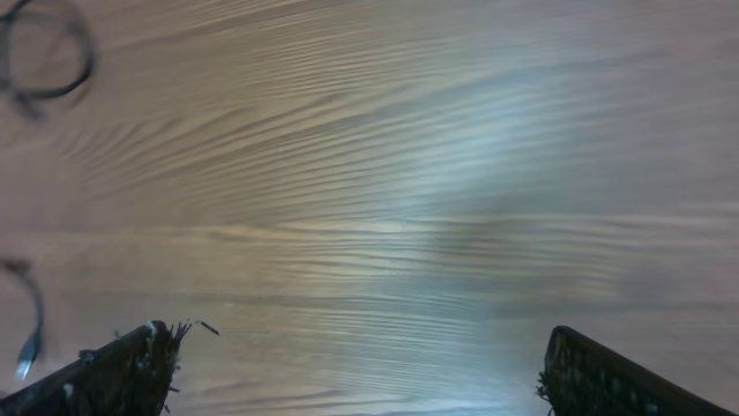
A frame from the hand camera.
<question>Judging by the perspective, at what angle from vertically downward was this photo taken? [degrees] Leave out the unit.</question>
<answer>16</answer>
